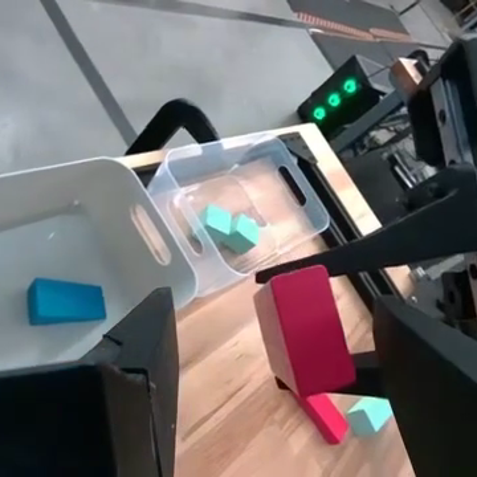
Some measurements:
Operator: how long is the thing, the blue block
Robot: 5.9 centimetres
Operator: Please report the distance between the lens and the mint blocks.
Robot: 47.9 centimetres
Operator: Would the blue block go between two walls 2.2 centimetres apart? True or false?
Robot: false
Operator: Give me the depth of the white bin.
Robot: 37.4 centimetres
